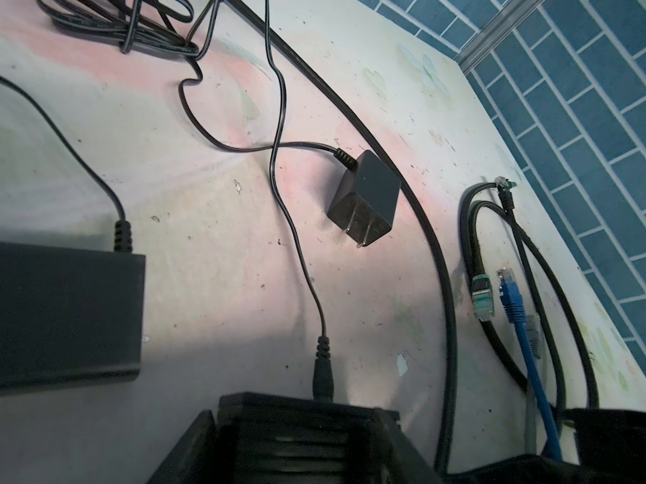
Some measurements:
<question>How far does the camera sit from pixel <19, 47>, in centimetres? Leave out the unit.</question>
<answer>10.8</answer>
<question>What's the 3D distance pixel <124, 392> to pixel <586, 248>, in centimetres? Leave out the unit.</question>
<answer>75.7</answer>
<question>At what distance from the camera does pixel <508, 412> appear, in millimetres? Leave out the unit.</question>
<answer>217</answer>
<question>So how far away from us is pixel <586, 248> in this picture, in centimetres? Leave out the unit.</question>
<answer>58.5</answer>
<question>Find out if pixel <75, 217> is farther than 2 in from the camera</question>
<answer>yes</answer>
